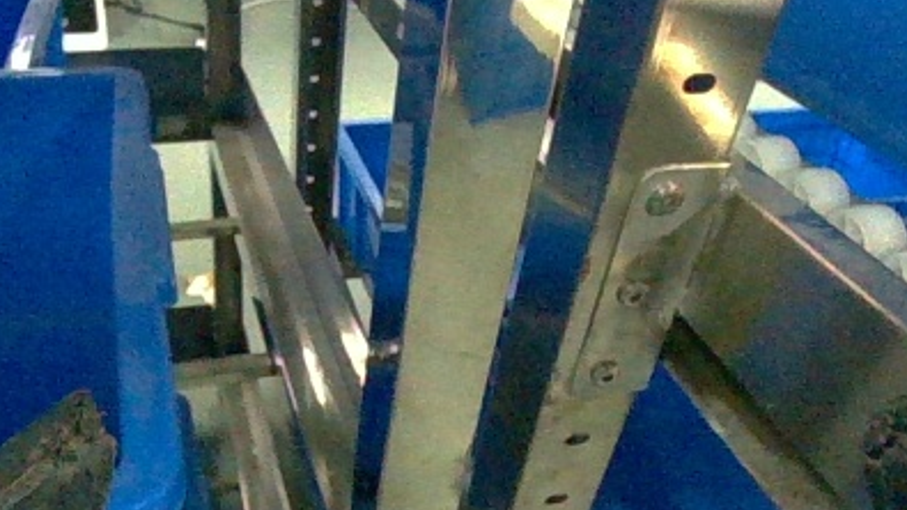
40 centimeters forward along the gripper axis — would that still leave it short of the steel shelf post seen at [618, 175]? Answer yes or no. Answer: No.
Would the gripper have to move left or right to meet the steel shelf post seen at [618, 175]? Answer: right
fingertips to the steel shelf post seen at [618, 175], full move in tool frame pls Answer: Right: 6.9 centimeters, then down: 8.9 centimeters, then forward: 23.1 centimeters.
